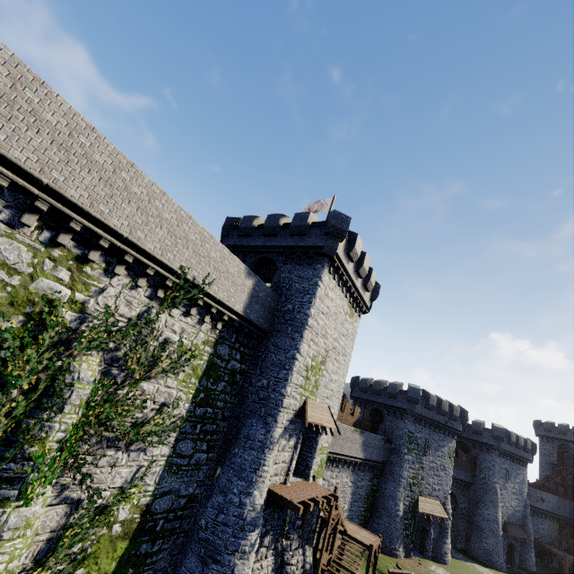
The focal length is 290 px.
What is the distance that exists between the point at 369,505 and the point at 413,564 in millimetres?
6042

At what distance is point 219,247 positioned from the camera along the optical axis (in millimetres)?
14523

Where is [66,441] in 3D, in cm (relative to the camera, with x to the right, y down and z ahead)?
(-735, 516, 958)

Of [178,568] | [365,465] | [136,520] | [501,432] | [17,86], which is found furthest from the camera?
[501,432]

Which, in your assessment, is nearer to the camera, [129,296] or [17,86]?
[17,86]

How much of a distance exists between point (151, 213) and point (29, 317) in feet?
17.3

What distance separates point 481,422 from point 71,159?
57036mm

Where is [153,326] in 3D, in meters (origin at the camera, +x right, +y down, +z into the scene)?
(-5.62, 1.68, 12.11)

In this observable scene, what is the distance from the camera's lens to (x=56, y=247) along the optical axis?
365 inches

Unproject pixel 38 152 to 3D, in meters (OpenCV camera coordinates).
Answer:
(-7.22, -3.89, 8.33)

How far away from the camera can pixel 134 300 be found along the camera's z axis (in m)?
11.6

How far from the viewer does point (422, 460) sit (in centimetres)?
3425

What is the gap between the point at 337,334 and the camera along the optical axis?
72.8ft

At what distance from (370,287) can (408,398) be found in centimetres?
1769

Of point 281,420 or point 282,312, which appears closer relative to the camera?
point 281,420

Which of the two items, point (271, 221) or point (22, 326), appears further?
point (271, 221)

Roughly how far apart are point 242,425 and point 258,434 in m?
1.35

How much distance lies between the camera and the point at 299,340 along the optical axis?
17.5 meters

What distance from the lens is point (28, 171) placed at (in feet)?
26.7

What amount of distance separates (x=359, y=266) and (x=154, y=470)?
18332 mm

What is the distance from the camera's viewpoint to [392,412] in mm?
36469

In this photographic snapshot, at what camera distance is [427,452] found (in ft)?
113

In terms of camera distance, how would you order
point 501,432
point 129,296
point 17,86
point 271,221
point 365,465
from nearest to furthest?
point 17,86 < point 129,296 < point 271,221 < point 365,465 < point 501,432
